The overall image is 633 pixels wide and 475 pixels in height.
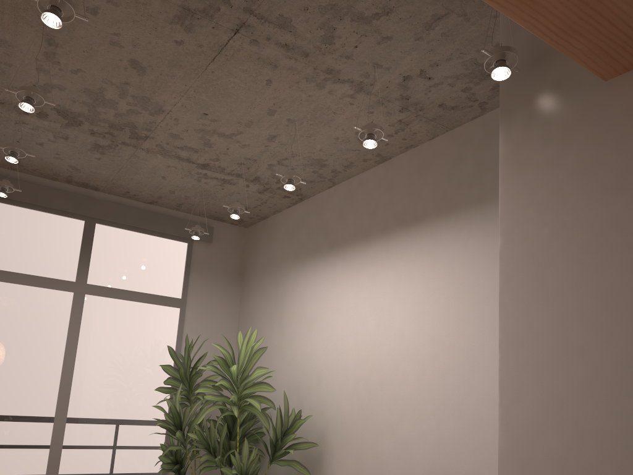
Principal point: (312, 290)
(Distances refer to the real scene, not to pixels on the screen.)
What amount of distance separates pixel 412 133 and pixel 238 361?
2056mm

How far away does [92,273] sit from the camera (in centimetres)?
513

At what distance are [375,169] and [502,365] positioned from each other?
246 centimetres

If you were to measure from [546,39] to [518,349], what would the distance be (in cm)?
108

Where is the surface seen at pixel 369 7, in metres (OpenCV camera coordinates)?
(0.27, -1.31, 2.52)

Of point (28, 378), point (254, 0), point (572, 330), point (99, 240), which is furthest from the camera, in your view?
point (99, 240)

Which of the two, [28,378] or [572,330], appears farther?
[28,378]

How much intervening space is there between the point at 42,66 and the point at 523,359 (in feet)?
10.1

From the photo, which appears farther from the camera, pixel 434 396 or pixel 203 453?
pixel 203 453

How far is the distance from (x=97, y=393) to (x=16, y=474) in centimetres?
90

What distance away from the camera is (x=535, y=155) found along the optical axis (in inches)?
84.8

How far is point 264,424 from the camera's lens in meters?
4.01

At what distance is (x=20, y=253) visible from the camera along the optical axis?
482cm

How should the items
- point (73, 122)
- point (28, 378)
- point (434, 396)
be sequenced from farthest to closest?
point (28, 378) → point (73, 122) → point (434, 396)

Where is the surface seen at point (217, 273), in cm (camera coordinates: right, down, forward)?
(-101, -18, 584)

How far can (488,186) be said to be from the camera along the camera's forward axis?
3.26 meters

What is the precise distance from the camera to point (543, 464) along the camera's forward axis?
6.29ft

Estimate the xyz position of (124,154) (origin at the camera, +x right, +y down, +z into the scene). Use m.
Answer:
(-1.50, -1.08, 4.36)

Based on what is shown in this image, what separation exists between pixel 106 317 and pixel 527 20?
176 inches

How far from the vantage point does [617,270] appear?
181cm

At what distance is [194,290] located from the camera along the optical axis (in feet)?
18.6

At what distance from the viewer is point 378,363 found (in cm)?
385
